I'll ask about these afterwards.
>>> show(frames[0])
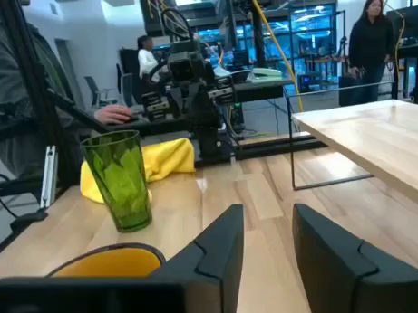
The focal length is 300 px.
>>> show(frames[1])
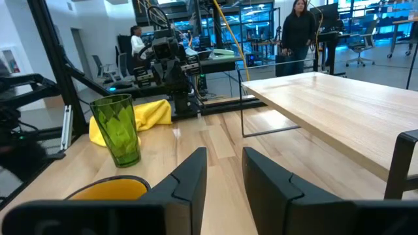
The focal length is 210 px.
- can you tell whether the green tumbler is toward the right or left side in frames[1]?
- left
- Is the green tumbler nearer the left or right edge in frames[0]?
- left
